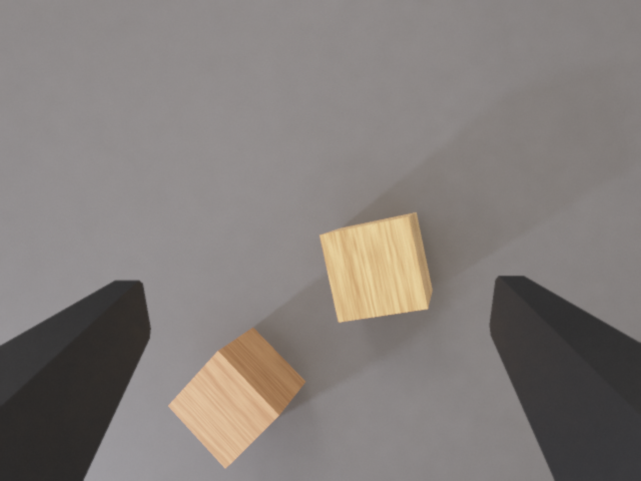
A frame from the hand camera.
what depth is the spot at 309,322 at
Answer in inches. 9.6 in
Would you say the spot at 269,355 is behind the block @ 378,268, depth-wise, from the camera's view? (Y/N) Y
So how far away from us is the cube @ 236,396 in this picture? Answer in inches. 8.5 in
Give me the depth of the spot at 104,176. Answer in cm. 26.7 cm
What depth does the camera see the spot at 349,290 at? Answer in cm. 19.8 cm
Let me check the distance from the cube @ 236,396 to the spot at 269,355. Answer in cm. 3.2 cm
